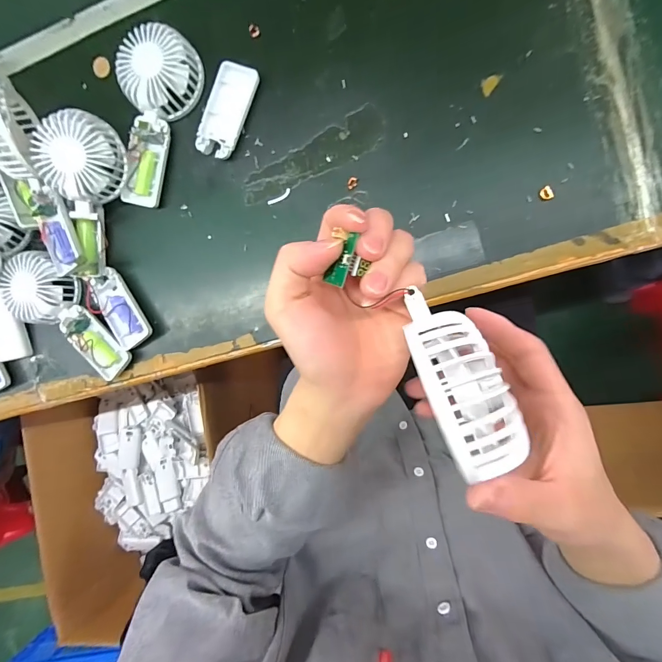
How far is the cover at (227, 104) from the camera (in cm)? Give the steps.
Edge pixels: (241, 64), (209, 155)
Real size ≈ 10.5 cm
Size in the image = sqrt((241 - 209)^2 + (155 - 64)^2) = 96 px
Focal length ≈ 350 px
Distance = focal length * real size / size in the image = 350 * 10.5 / 96 = 38.3 cm
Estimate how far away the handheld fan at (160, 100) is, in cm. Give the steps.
Edge pixels: (156, 22), (156, 207)
Real size ≈ 20.3 cm
Size in the image = 207 - 22 = 185 px
Distance = focal length * real size / size in the image = 350 * 20.3 / 185 = 38.4 cm
